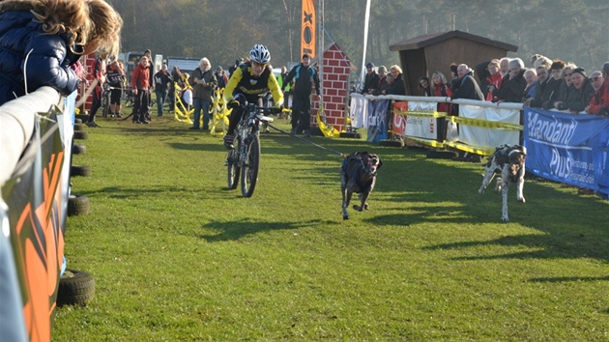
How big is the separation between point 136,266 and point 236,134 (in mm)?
5166

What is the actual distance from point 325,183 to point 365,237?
465 centimetres

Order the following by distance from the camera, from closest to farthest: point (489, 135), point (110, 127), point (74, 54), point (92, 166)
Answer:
point (74, 54) < point (92, 166) < point (489, 135) < point (110, 127)

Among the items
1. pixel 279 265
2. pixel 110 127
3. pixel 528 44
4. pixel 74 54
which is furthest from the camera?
pixel 528 44

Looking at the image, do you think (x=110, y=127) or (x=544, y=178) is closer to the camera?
(x=544, y=178)

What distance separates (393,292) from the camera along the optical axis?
6.69 meters

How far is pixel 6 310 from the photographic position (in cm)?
206

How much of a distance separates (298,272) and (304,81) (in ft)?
59.6

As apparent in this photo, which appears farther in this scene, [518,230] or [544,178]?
[544,178]

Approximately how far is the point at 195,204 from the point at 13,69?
5.61 metres

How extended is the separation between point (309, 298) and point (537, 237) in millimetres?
3993

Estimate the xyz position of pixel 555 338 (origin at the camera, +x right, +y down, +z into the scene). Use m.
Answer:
(1.55, 1.04, 5.65)

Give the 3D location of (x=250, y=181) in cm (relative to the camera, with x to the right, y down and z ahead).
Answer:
(-66, 13, 1130)

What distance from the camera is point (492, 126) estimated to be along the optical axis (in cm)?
1662

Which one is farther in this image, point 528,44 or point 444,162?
point 528,44

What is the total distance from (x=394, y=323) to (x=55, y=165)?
2.79m

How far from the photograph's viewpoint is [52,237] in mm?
3934

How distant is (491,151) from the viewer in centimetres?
1670

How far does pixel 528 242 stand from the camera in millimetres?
9164

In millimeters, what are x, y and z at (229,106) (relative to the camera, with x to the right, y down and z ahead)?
(-960, -823, 11695)

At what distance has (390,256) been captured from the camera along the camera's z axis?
8078 mm

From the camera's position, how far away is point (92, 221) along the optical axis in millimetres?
8828

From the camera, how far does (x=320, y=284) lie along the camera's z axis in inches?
267
